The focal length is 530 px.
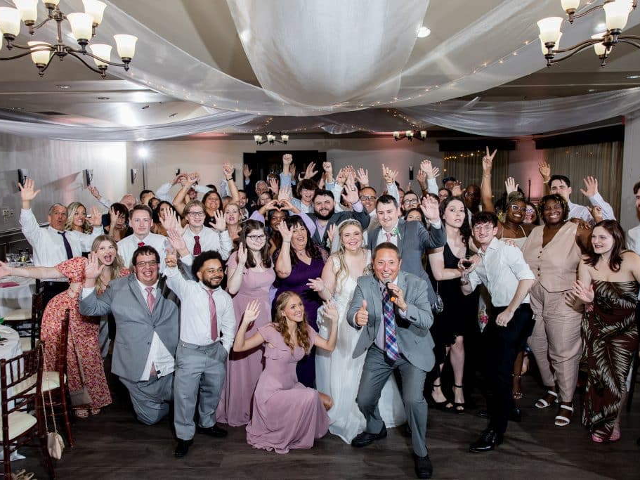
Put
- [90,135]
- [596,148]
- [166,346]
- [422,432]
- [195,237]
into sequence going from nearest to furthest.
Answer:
[422,432]
[166,346]
[195,237]
[90,135]
[596,148]

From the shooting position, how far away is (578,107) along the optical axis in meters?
5.69

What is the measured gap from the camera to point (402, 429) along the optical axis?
12.4ft

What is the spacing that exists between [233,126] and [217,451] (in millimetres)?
3686

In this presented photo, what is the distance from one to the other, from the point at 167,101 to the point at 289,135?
18.2 feet

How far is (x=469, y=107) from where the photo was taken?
5.61 m

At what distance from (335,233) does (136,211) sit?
5.66 feet

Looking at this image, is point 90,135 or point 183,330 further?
point 90,135

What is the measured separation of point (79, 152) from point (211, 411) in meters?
9.59

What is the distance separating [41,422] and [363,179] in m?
3.62

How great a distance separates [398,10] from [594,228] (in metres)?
1.99

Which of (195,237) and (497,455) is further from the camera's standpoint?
(195,237)

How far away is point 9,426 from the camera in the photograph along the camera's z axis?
2894mm

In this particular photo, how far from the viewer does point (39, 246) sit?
4.96 meters

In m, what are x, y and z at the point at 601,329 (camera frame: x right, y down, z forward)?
(1.89, 0.61, 3.52)

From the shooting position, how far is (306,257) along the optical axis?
13.4ft

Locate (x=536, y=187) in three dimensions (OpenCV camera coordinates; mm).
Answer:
(5433, -1306, 13154)

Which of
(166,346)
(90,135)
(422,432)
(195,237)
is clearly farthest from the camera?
(90,135)

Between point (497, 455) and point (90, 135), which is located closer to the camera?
point (497, 455)

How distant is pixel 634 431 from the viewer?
368 cm

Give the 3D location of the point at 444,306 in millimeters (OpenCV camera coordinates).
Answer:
(966, 518, 4081)

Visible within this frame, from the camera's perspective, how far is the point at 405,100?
182 inches

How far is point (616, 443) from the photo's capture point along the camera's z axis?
3511 millimetres
